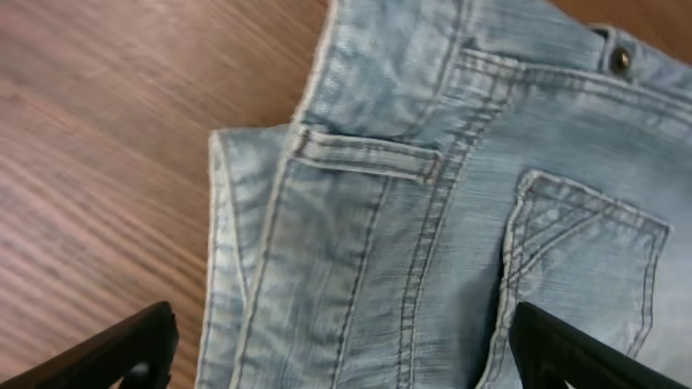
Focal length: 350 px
(1) How far into the scene is point (175, 17), counting from the camera?
Solution: 13.2cm
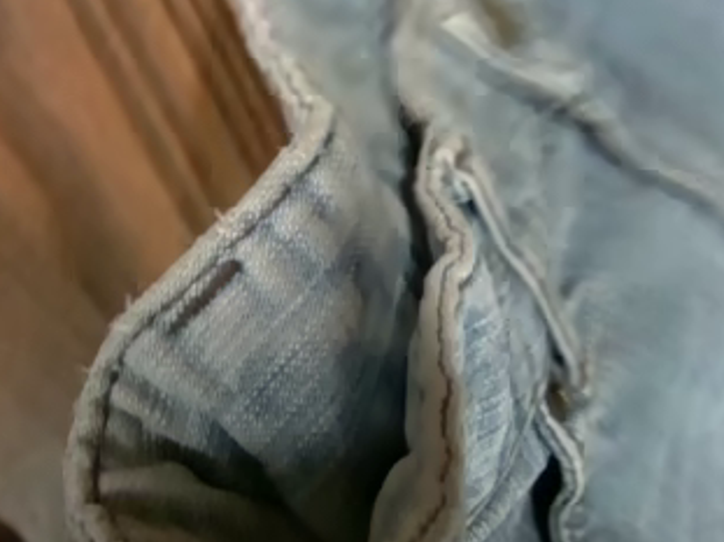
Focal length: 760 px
(2) How far into the scene is point (180, 215), counting from the camera?
Solution: 20.3cm
